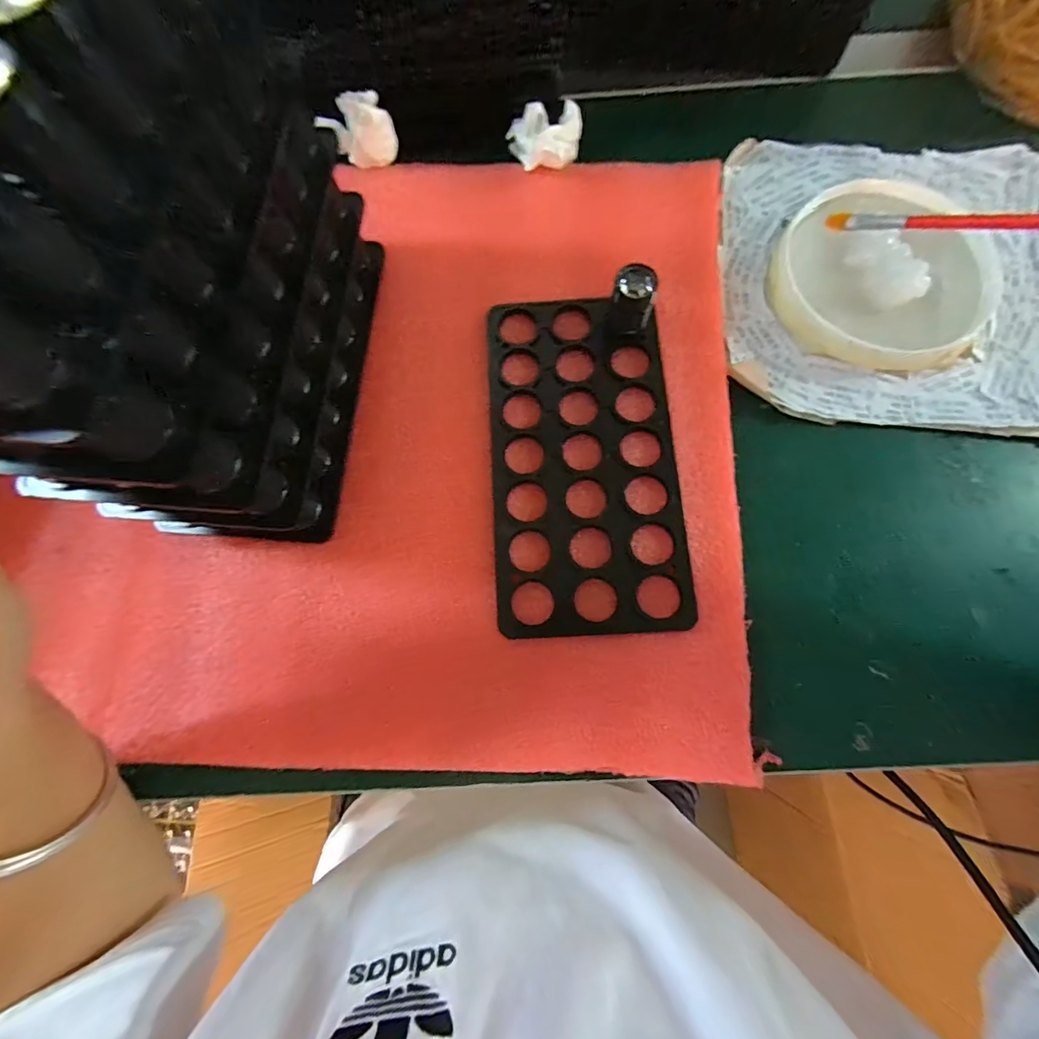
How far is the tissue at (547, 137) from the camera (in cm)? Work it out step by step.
Endpoints: (505, 135), (581, 135)
Real span ≈ 5.0 cm
Apparent span = 581 - 505 = 76 px
Focal length ≈ 450 px
Depth = focal length × real span / apparent span = 450 × 5.0 / 76 = 29.6 cm
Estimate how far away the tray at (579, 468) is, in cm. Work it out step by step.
Endpoints: (583, 298), (598, 635)
Real span ≈ 18.6 cm
Apparent span = √((598 - 583)² + (635 - 298)²) = 337 px
Depth = focal length × real span / apparent span = 450 × 18.6 / 337 = 24.8 cm
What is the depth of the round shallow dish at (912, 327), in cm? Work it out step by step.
Endpoints: (766, 276), (1003, 276)
Real span ≈ 14.1 cm
Apparent span = 1003 - 766 = 237 px
Depth = focal length × real span / apparent span = 450 × 14.1 / 237 = 26.8 cm
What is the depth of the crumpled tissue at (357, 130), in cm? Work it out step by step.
Endpoints: (336, 97), (392, 164)
Real span ≈ 5.6 cm
Apparent span = √((392 - 336)² + (164 - 97)²) = 87 px
Depth = focal length × real span / apparent span = 450 × 5.6 / 87 = 29.0 cm
